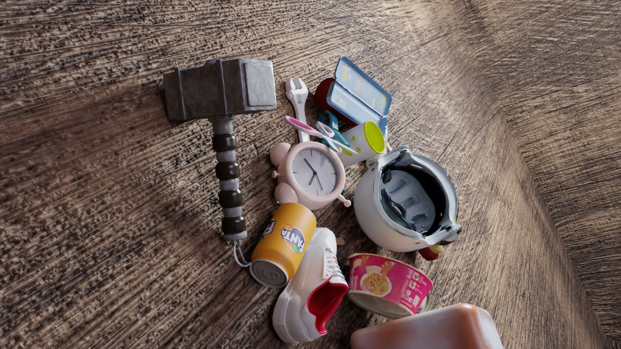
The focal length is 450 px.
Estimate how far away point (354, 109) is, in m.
1.086
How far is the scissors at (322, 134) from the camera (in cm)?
94.5
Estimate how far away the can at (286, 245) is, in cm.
77.2
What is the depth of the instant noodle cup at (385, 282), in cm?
90.3
